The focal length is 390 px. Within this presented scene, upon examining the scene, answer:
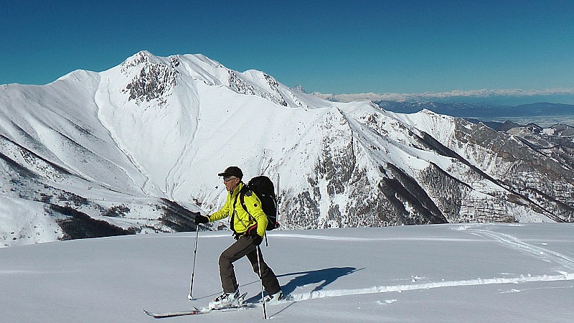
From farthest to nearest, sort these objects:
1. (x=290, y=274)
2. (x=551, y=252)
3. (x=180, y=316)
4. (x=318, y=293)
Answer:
(x=551, y=252)
(x=290, y=274)
(x=318, y=293)
(x=180, y=316)

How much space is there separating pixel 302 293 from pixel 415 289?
287 centimetres

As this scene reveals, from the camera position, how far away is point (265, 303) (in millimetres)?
8219

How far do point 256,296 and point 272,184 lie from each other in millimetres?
2699

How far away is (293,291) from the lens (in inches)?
364

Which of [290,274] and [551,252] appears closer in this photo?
[290,274]

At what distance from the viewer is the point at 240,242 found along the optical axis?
8.14 meters

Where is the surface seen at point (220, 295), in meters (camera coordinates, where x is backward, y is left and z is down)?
(-8.27, 1.42, 2.86)

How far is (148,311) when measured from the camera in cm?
760

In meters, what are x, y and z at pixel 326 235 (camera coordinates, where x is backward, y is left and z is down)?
(-20.45, -2.10, 3.89)

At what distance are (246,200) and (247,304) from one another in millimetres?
2278

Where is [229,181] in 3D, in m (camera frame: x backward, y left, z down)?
(-8.22, 1.23, 0.42)

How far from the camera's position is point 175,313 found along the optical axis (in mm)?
7543

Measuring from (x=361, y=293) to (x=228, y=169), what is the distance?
171 inches

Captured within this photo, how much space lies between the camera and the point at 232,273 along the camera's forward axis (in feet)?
26.7

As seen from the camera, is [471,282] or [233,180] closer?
[233,180]

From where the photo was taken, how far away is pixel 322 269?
11.8m

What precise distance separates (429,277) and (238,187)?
605 cm

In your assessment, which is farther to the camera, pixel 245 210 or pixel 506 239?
pixel 506 239

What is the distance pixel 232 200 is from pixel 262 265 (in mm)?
1529

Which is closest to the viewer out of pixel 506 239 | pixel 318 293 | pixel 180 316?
pixel 180 316

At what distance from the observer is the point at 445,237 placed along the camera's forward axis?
1916 cm
